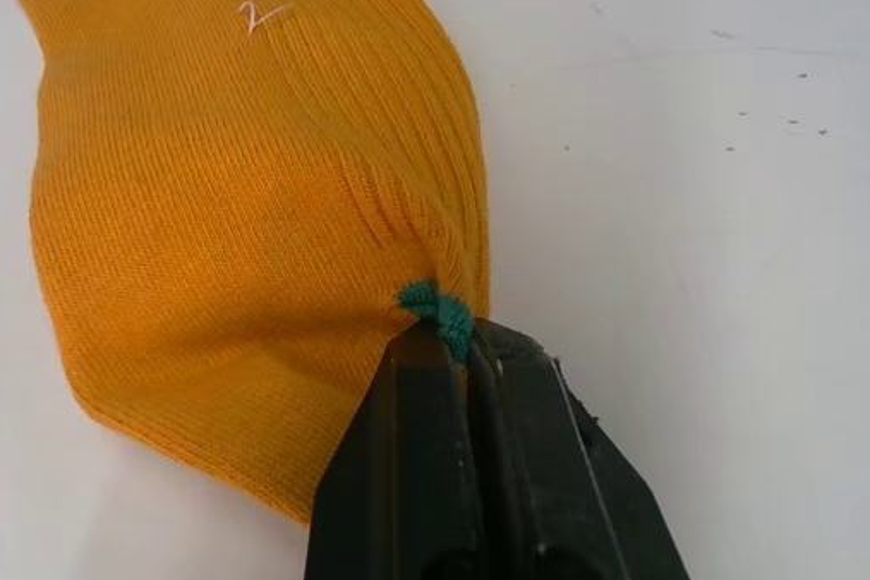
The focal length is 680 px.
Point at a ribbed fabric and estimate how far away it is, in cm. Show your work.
Location: (246, 191)
Opposite edges: (32, 212), (477, 129)
Span in pixels = sqrt((477 - 32)**2 + (212 - 129)**2) = 453 px
Physical span ~ 7.8 cm
Depth = focal length * physical span / span in pixels = 680 * 7.8 / 453 = 11.7 cm
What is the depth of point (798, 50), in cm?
11.8
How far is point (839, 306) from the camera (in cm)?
9.7
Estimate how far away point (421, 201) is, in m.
0.103
